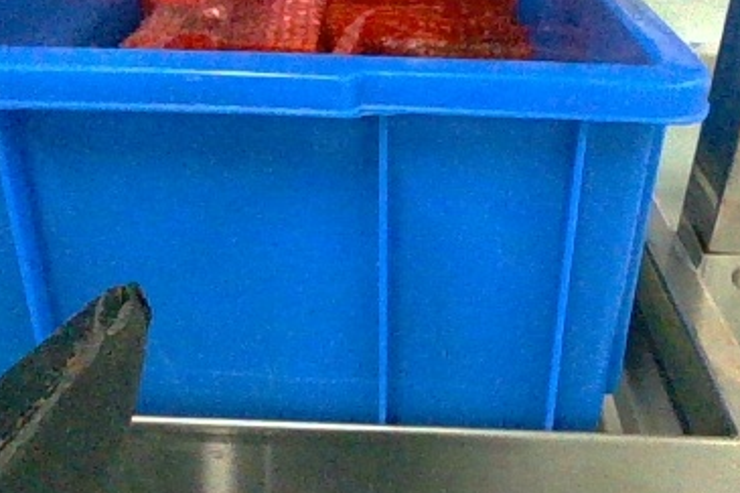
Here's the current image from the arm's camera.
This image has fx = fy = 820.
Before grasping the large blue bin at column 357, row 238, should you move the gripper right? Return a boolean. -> false
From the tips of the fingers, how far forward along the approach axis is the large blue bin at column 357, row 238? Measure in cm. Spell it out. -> sixteen centimetres
